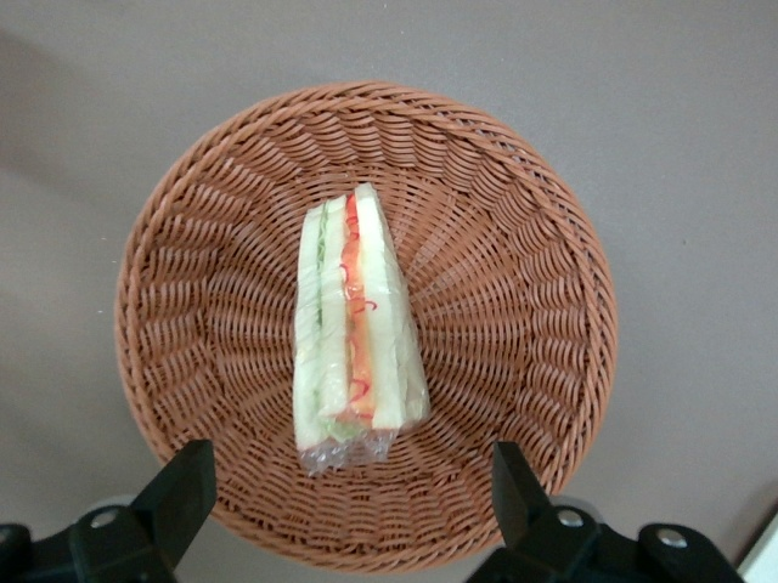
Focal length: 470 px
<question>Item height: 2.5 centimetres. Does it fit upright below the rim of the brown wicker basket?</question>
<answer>yep</answer>
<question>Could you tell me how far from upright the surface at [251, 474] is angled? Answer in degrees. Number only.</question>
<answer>33</answer>
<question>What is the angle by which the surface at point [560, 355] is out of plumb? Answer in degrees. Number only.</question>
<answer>25</answer>
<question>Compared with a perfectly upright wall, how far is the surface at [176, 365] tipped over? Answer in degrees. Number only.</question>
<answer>30</answer>
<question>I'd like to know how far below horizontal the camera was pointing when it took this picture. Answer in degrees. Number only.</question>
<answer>81</answer>
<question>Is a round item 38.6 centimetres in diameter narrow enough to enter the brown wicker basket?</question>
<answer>nope</answer>
